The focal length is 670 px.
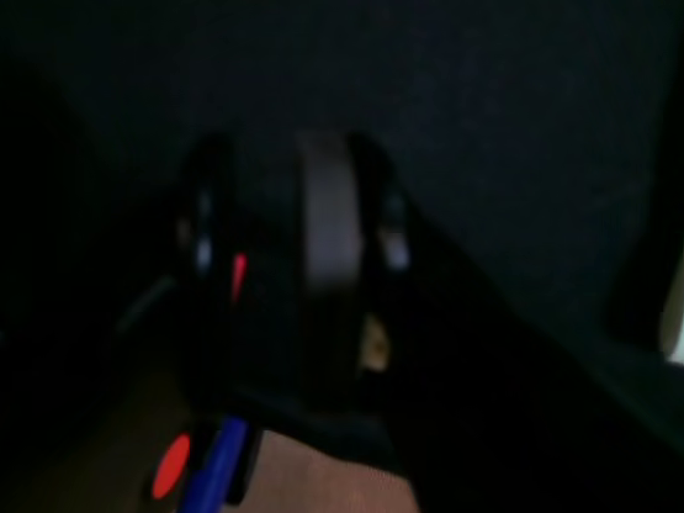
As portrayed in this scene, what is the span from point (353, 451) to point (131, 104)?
0.147 m

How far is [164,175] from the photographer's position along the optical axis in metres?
0.238

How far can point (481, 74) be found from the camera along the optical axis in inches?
7.94

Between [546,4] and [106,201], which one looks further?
[106,201]

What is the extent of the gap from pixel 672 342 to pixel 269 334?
0.125m

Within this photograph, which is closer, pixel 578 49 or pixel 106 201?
pixel 578 49

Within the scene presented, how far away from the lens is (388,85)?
0.211 metres

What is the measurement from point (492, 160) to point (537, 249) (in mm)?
30

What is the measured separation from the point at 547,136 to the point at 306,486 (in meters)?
0.996

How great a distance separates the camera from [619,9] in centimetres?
18.8

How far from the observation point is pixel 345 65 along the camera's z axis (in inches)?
8.40

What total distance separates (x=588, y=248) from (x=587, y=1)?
0.070 m

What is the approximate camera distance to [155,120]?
236mm

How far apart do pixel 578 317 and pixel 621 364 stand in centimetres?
1.8

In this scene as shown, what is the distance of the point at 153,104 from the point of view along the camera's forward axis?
23.5cm

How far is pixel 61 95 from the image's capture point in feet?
0.806

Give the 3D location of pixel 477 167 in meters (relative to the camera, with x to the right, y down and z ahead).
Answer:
(0.041, -0.028, 0.208)

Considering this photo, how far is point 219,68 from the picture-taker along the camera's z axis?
0.226 m

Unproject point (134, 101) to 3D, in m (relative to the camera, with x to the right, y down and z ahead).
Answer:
(-0.076, -0.057, 0.237)

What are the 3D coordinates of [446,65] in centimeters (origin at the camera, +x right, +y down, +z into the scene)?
(3.1, -5.8, 20.5)
